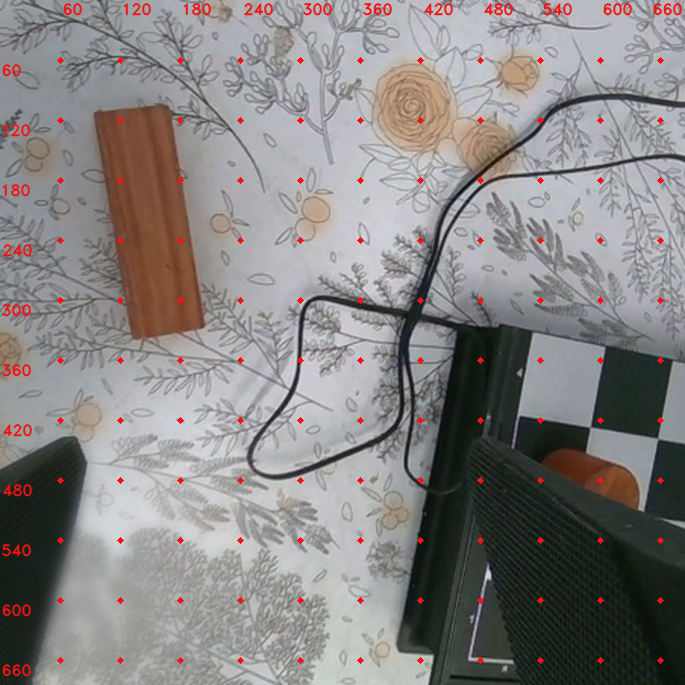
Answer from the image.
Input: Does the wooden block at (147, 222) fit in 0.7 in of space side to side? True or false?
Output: false
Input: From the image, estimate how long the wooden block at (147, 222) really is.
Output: 3.5 in
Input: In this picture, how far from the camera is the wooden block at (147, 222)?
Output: 10.1 in
